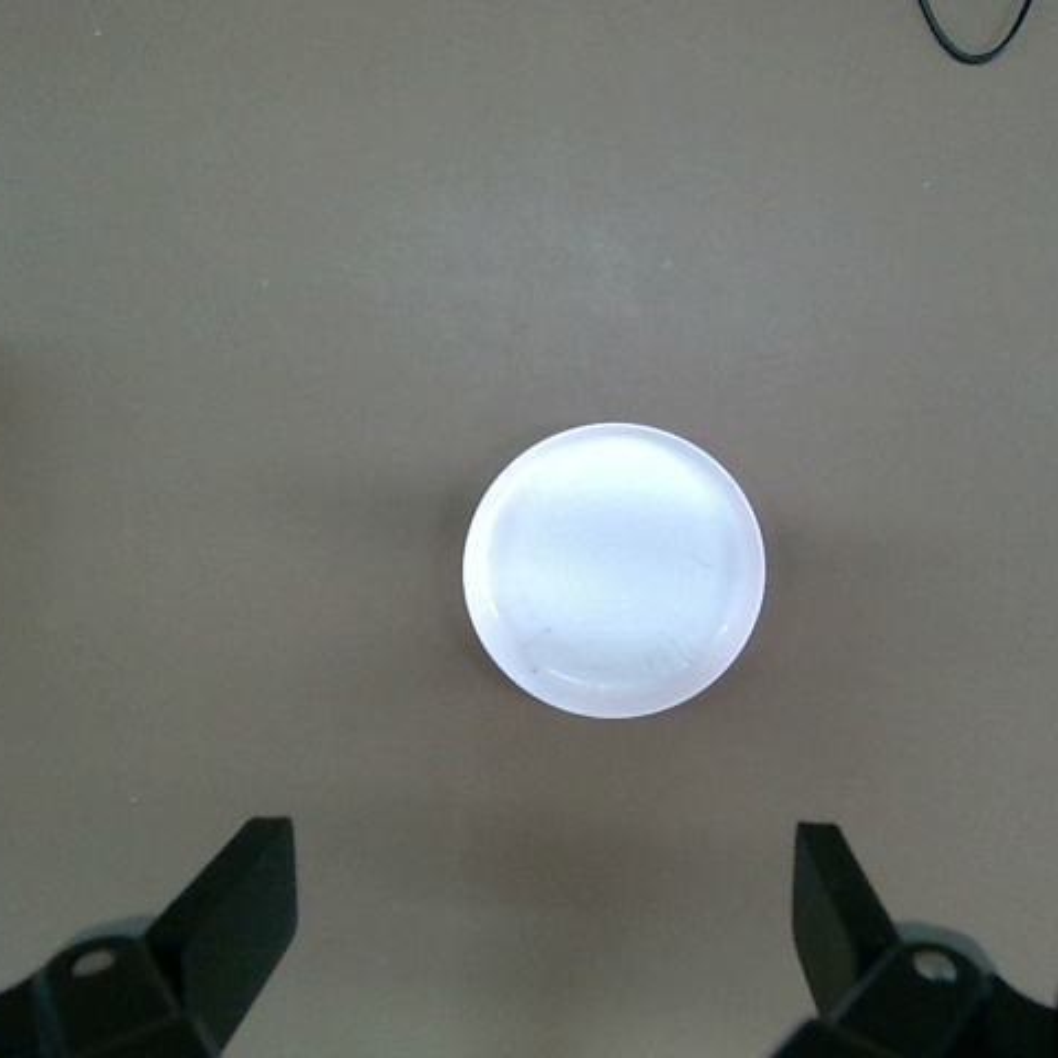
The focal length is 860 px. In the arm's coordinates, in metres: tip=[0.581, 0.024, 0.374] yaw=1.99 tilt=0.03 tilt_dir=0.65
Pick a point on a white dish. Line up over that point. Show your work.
White dish: at (616, 552)
Spot straight below the gripper: (581, 541)
Error right in the image ≈ 0.021 m
Error up in the image ≈ -0.007 m
Image right, in the arm's axes = (cos(yaw), sin(yaw)) = (cos(1.99), sin(1.99)) = (-0.407, 0.913)
Image up, in the arm's axes = (-sin(yaw), cos(yaw)) = (-0.913, -0.407)
Move = error right * image right + error up * image up = 0.021 * (-0.407, 0.913) + (-0.007) * (-0.913, -0.407) = (-0.002, 0.022) m
Goal = tip + move = (0.581, 0.024) + (-0.002, 0.022) = (0.579, 0.046) m
Length of the move = sqrt((-0.002)^2 + 0.022^2) = 0.022 m
Lined up already (within 0.02 m)? 0.022 >= 0.02, so no
